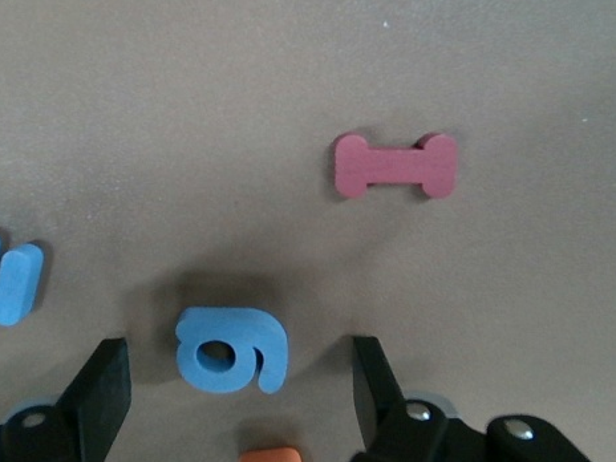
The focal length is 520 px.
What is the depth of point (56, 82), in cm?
14.7
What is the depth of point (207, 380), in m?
0.151
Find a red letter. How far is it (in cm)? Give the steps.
Location: (396, 166)
Opposite edges: (335, 165), (456, 165)
Size in the image = 456 - 335 = 121 px
True size ≈ 3.2 cm
Depth = focal length * true size / size in the image = 520 * 3.2 / 121 = 13.8 cm
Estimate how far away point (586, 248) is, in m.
0.146
